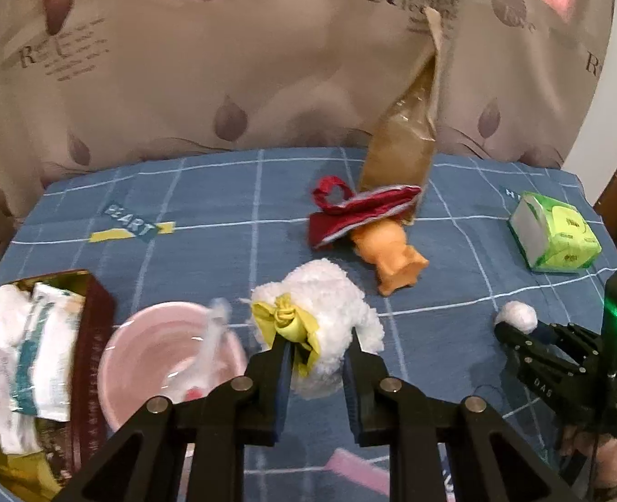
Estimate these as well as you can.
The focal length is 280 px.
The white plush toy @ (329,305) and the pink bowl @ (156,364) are 0.146 metres apart.
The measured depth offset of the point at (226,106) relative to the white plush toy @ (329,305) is 0.255 metres.
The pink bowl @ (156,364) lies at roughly 0.168 metres from the camera.
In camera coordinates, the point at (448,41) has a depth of 0.284 metres.
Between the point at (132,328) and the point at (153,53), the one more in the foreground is the point at (132,328).
